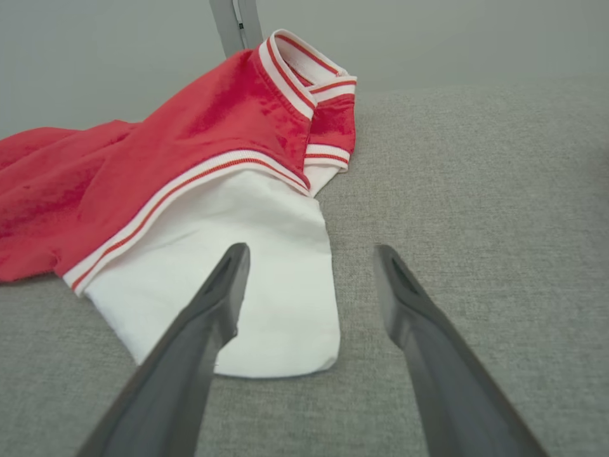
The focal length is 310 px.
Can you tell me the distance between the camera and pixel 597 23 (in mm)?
481

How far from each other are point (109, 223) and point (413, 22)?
0.56 m

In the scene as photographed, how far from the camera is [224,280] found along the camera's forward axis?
89mm

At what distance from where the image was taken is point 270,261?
15.9 cm

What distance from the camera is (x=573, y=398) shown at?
10.7cm

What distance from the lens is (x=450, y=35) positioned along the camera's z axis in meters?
0.52

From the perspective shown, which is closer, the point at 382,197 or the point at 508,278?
the point at 508,278

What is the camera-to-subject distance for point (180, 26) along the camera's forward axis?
1.809 feet

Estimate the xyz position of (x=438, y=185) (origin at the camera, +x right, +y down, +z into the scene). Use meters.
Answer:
(0.082, -0.026, 0.192)

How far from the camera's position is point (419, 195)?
0.19m

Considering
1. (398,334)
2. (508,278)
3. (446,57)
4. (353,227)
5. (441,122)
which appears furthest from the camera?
(446,57)

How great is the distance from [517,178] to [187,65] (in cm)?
61.3

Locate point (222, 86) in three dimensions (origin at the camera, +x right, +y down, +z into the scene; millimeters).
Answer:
(-56, -98, 214)

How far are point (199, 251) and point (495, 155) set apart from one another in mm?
196

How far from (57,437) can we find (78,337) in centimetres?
4.5

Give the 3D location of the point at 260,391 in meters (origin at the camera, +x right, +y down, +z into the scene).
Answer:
(-0.017, 0.065, 0.124)

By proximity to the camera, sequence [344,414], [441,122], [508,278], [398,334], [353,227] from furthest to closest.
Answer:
1. [441,122]
2. [353,227]
3. [508,278]
4. [344,414]
5. [398,334]

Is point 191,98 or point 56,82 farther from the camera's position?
point 56,82

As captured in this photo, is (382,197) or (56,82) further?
(56,82)

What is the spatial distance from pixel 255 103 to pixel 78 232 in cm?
14.4

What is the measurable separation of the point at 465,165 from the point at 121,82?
2.276ft

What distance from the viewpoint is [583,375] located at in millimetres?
111

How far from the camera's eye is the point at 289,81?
22.3 centimetres
